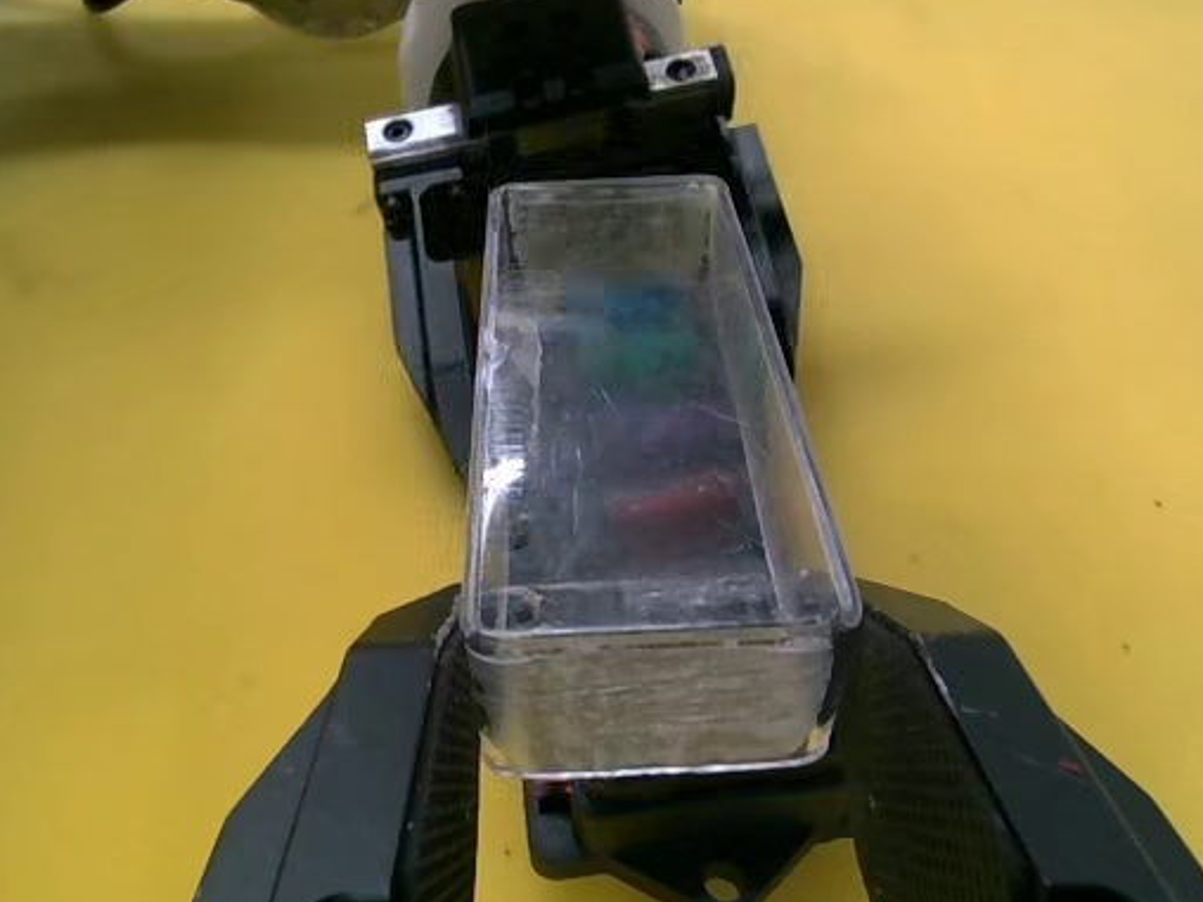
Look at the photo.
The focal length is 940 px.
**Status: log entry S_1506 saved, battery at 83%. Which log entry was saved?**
S_1506

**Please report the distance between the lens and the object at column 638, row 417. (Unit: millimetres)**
109

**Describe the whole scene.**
Black gripper fingers reach in from the bottom of the picture around a clear, scratched plastic box. Behind the box is another black mechanical device with a white part at its top, and blurry patches of blue, green, purple and red show through the plastic. Everything is set against a plain yellow surface.

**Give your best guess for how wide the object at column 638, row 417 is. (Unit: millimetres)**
36

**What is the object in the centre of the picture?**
A clear plastic box

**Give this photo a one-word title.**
Container

